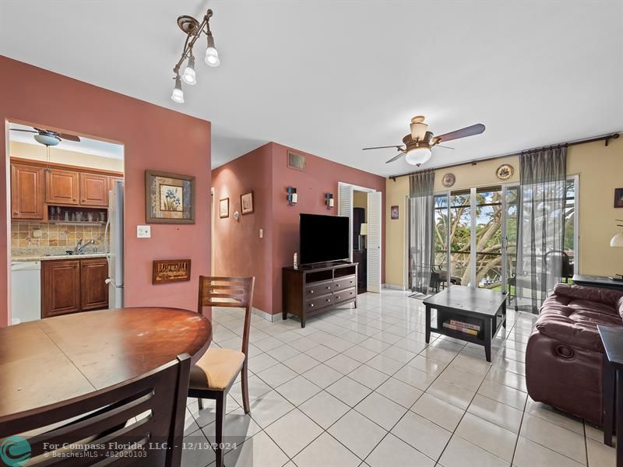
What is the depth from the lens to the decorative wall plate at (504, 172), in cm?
436.7
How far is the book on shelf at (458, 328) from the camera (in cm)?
272.1
